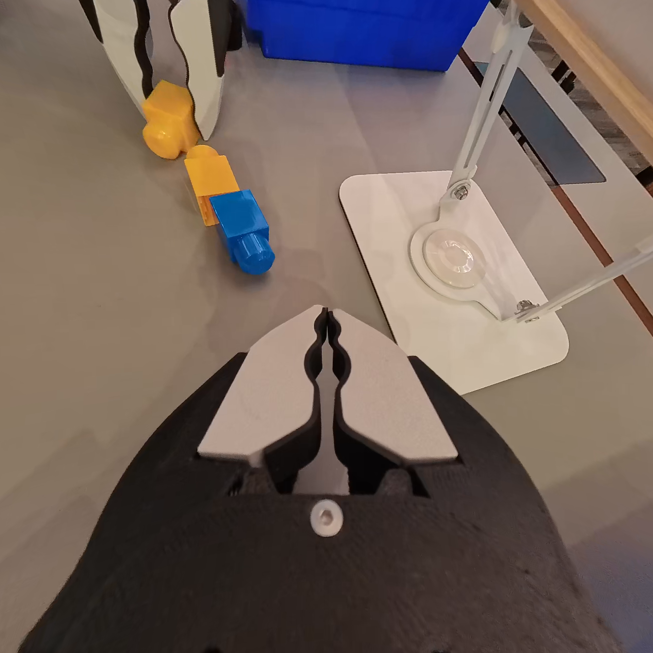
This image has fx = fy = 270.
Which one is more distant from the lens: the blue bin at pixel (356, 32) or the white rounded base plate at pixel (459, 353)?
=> That's the blue bin.
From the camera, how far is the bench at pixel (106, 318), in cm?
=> It's roughly 18.3 cm from the lens.
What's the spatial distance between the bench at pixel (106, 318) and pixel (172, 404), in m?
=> They're about 0.075 m apart.
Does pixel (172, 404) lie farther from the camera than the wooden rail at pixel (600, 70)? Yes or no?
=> Yes.
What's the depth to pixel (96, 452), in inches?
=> Roughly 6.1 in.
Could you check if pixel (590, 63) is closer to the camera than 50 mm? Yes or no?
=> No.
